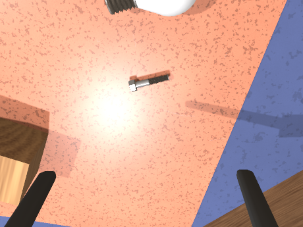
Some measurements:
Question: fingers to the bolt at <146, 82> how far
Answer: 102mm.

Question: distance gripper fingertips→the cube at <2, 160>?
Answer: 127mm.

